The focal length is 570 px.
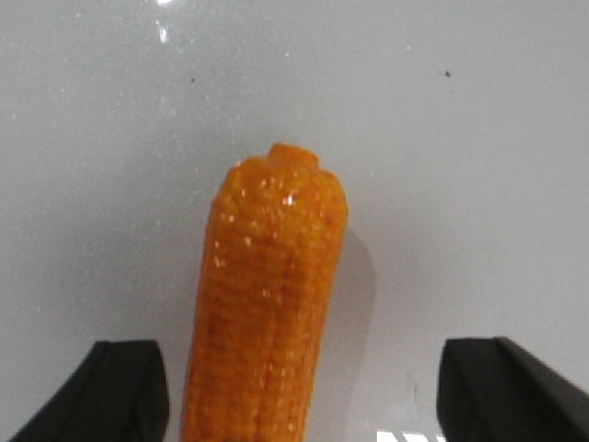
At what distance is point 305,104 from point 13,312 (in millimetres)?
140

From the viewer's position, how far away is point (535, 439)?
0.277ft

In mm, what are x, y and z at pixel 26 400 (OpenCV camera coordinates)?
(-102, 68, 216)

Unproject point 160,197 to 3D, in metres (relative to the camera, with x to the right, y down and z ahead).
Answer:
(-0.053, -0.009, 0.225)

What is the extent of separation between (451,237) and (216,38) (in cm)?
12.2

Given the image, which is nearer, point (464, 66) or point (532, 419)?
point (532, 419)

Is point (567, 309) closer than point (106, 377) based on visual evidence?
No

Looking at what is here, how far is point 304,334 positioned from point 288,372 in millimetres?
12

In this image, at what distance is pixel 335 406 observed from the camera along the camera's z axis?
0.212 metres

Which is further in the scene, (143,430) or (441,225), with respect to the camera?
(441,225)

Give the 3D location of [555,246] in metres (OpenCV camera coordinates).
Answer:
(0.098, 0.010, 0.217)

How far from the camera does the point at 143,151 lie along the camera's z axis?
22.7 centimetres

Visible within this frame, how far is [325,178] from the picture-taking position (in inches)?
7.34

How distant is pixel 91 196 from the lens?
0.226 meters

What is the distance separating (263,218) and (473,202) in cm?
9.0

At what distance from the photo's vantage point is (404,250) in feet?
0.717

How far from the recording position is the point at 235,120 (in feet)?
0.746

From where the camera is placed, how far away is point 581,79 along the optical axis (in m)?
0.225

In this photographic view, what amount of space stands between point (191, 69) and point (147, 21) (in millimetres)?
27

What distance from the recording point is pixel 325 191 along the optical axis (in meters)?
0.182

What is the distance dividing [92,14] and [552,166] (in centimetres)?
19.2
